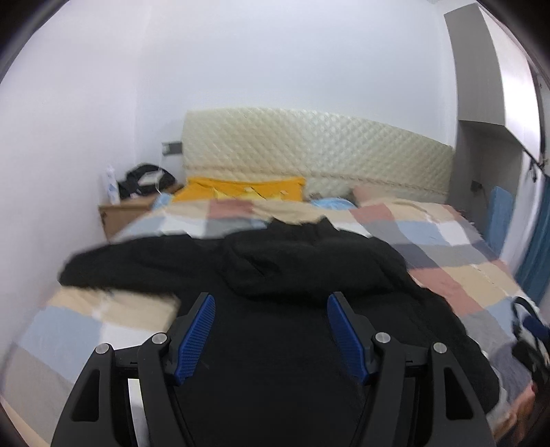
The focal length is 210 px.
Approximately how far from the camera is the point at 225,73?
3.122ft

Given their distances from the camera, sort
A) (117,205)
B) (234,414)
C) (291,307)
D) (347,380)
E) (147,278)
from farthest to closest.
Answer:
(117,205) > (147,278) > (291,307) > (347,380) > (234,414)

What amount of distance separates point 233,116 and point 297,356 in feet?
3.75

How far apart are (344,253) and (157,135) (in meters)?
1.40

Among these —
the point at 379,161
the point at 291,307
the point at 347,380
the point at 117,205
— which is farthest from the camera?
the point at 379,161

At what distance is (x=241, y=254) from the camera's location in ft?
1.40

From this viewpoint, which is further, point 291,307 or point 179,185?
point 179,185

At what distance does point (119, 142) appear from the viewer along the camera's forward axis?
100.4 cm

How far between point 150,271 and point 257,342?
30.1cm

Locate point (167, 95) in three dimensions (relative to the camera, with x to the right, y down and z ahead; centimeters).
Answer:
(-69.1, -95.1, 101.1)

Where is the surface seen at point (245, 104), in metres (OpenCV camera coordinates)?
(-0.160, -0.794, 1.043)

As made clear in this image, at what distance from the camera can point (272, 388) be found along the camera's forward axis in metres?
0.21

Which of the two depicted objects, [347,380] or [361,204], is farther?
[361,204]

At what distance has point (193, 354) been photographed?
0.08m

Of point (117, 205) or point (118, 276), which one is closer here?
point (118, 276)

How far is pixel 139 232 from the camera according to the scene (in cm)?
67.7

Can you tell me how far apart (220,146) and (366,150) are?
2.701ft

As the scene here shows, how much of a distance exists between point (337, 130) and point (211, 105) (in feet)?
2.48

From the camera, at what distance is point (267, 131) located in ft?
3.37

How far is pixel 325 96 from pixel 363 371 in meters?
1.31

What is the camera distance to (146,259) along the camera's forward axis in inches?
17.51

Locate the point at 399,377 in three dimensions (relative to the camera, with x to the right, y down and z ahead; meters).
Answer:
(0.043, 0.046, 0.050)

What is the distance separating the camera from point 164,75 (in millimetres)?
938
